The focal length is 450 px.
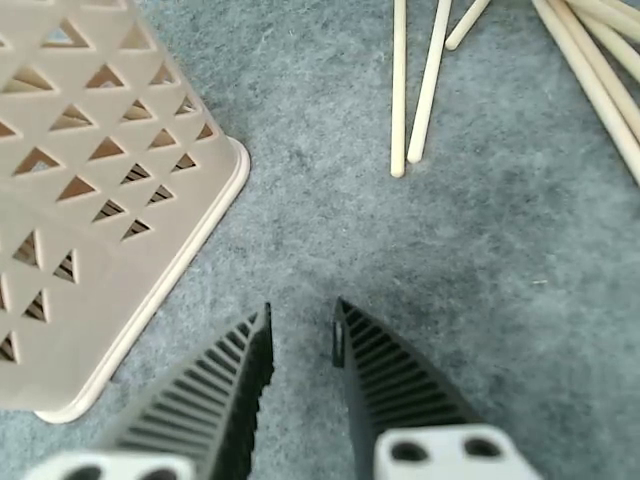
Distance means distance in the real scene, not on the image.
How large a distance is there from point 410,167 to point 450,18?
76 mm

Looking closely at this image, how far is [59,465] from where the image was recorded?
0.07 m

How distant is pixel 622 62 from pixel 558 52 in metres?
0.02

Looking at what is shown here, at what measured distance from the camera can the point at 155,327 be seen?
0.580 ft

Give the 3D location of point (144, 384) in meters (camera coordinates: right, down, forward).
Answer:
(-0.064, 0.054, 0.169)

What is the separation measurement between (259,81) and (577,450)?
18.7cm

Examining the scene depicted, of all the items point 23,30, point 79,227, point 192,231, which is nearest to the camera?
point 23,30

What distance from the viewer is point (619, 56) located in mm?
166

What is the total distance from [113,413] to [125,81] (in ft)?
0.39

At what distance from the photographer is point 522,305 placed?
146 mm

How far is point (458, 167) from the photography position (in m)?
0.17

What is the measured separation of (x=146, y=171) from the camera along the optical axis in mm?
151

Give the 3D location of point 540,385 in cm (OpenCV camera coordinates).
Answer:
(6.7, 4.4, 13.6)

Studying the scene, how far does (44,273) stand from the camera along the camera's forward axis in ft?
0.44

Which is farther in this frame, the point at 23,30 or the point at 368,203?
the point at 368,203

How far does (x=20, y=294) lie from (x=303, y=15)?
6.86 inches

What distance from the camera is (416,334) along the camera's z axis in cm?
15.1

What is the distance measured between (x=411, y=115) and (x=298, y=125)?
1.89 inches

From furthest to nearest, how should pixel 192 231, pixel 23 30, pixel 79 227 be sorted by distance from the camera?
1. pixel 192 231
2. pixel 79 227
3. pixel 23 30

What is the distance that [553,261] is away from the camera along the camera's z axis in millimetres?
148

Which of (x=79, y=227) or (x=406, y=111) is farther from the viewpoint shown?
(x=406, y=111)

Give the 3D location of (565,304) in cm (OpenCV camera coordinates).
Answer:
(7.8, 2.0, 14.3)
